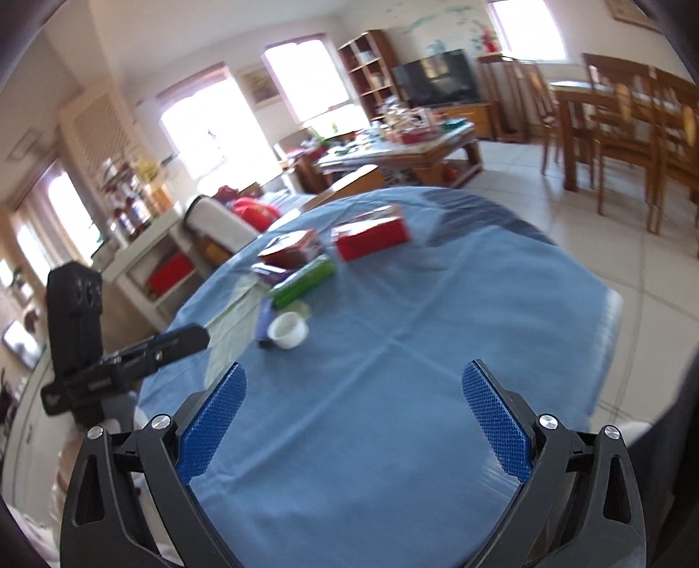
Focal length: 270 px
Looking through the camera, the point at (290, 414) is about 19.5 cm away.
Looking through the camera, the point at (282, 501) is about 13.8 cm away.
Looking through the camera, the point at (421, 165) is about 164.8 cm away.
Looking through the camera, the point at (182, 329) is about 14.7 cm away.
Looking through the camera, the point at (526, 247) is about 22.1 cm away.
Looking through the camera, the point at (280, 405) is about 20.6 cm away.
